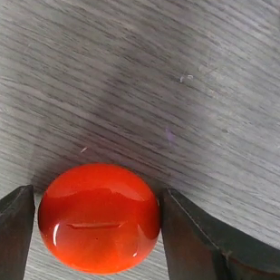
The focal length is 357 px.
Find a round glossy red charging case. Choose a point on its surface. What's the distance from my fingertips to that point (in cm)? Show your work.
Where the fingertips would meet: pixel (95, 194), depth ≈ 14.9 cm
Round glossy red charging case: pixel (99, 217), depth ≈ 13.0 cm
Forward = object depth − fingertip depth = 13.0 − 14.9 = -1.9 cm
Right of the fingertips ≈ 0.1 cm
Down from the fingertips ≈ 0.6 cm
Straight-line distance = √(forward² + right² + down²) = √((-1.9)² + 0.1² + 0.6²) = 2.0 cm
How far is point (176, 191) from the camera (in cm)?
13.5
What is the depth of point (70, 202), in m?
0.131
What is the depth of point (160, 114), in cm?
13.5
